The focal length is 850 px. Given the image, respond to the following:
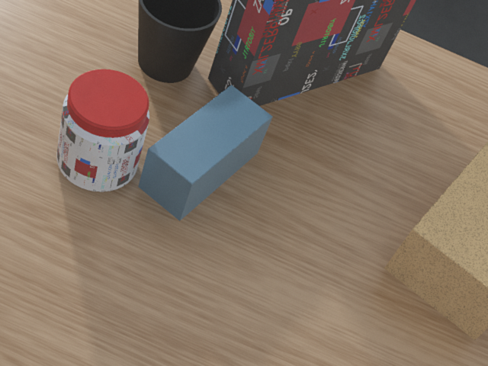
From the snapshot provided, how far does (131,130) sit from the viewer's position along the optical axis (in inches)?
29.45

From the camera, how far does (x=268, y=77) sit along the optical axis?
88.9 cm

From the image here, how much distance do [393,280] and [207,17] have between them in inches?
13.12

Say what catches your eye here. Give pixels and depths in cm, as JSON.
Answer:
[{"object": "cup", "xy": [171, 43], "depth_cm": 85.7}]

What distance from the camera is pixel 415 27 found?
2116 mm

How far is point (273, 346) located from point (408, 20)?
1.527 m

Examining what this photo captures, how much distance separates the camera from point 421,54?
1.051 metres

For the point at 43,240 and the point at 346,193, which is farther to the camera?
the point at 346,193

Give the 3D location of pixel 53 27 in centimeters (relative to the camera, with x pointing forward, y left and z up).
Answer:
(92.2, 20.6, 16.9)

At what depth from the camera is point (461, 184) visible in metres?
0.833

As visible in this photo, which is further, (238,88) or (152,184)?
(238,88)

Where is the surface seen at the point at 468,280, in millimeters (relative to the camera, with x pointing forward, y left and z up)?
(775, -205, -89)

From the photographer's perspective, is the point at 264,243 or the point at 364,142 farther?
the point at 364,142

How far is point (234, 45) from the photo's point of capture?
0.867 metres

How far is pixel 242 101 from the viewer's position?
33.12 inches

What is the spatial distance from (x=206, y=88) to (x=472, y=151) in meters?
0.312

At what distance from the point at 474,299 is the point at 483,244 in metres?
0.052

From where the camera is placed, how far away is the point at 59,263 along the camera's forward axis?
752 millimetres
